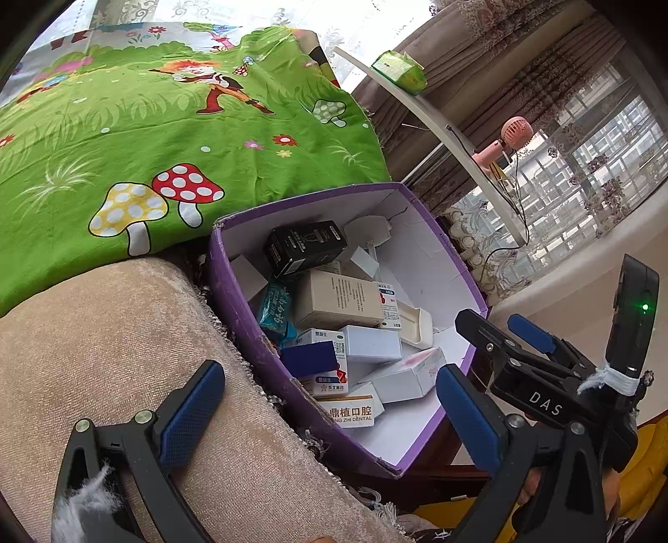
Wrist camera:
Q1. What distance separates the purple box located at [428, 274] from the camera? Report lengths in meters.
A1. 0.395 m.

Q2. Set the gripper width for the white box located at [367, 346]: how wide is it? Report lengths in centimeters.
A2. 4.1 cm.

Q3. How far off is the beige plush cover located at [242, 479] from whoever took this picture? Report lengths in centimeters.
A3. 7.1 cm.

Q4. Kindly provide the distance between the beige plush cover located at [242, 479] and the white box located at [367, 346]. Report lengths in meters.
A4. 0.227 m.

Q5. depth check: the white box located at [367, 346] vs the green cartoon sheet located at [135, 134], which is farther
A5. The white box.

